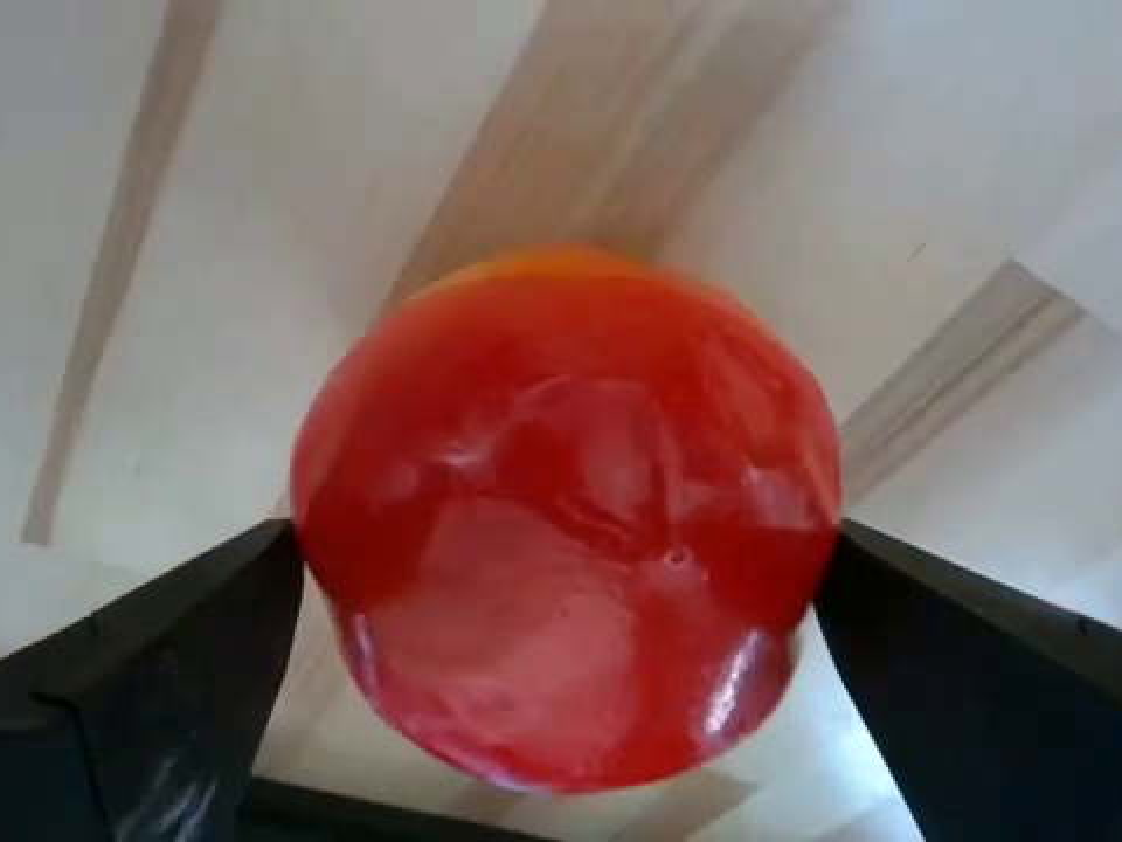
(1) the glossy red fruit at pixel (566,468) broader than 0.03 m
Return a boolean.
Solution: true
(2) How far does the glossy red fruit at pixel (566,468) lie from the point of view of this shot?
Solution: 8.2 cm
